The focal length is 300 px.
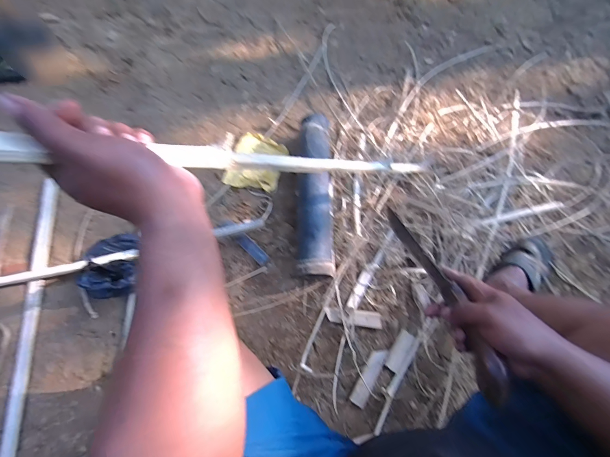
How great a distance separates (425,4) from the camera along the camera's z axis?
1.280 metres

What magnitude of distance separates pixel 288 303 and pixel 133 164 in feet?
2.033

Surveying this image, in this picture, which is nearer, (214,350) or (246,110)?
(214,350)

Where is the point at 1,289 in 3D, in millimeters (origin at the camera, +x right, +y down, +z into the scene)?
(-759, 153, 740)

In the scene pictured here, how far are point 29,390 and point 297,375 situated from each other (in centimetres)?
61.3

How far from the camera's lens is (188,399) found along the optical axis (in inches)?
8.00

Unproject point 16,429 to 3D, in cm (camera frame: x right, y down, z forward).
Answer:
(-63.4, 44.2, 65.0)

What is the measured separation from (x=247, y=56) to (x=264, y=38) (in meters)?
0.103

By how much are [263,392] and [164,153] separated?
267 millimetres

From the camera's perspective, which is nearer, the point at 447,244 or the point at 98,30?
the point at 447,244

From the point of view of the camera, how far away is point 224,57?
1.086m

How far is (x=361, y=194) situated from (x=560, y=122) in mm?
810

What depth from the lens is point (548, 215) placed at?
0.874 metres

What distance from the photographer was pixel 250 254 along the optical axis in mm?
808

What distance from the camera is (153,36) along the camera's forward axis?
112.7cm

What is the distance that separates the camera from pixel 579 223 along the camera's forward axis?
87.9cm

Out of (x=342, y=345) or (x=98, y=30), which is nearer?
(x=342, y=345)

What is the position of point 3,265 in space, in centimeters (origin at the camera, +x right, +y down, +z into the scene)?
(-78.3, 9.6, 77.0)

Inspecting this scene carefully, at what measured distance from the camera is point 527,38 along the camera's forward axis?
4.138ft

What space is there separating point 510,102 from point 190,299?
1261 mm

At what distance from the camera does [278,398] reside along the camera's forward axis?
0.335 metres

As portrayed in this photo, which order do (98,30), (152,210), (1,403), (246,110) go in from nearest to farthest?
1. (152,210)
2. (1,403)
3. (246,110)
4. (98,30)

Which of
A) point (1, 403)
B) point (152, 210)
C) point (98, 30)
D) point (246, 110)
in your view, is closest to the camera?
point (152, 210)
